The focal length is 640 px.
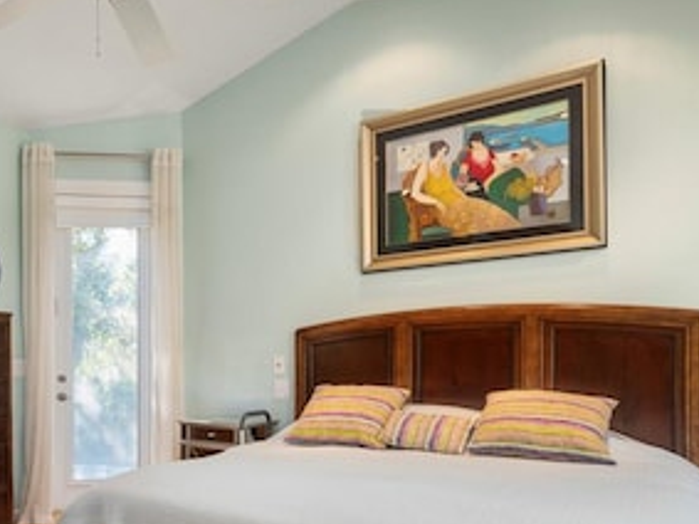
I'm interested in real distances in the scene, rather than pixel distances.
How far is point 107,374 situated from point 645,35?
3568 millimetres

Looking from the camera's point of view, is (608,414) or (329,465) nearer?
(329,465)

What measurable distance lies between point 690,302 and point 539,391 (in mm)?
747

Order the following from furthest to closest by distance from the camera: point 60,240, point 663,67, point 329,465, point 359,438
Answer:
point 60,240
point 663,67
point 359,438
point 329,465

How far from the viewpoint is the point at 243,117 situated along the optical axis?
4.43 metres

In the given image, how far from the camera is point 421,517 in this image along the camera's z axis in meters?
1.75

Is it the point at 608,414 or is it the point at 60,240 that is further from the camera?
the point at 60,240

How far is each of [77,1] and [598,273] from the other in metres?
2.92

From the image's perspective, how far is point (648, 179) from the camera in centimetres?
353

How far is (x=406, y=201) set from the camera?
12.8 feet

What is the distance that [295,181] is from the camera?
166 inches

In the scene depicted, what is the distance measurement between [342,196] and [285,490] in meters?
2.34

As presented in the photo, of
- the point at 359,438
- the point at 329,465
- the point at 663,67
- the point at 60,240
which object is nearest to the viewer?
the point at 329,465

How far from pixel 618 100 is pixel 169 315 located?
2.74 metres

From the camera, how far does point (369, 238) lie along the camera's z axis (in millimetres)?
3924

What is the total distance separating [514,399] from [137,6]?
2.31 m

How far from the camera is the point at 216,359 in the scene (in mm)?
4281

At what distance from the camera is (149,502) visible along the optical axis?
1.96m

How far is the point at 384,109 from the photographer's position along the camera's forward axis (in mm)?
4027

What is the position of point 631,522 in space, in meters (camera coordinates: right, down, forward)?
(0.68, 0.66, 1.75)

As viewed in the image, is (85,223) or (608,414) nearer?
(608,414)

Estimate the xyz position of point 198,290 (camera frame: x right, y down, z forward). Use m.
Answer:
(-1.08, 0.20, 4.42)

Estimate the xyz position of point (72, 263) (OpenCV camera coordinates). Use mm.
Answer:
(-1959, -11, 4255)
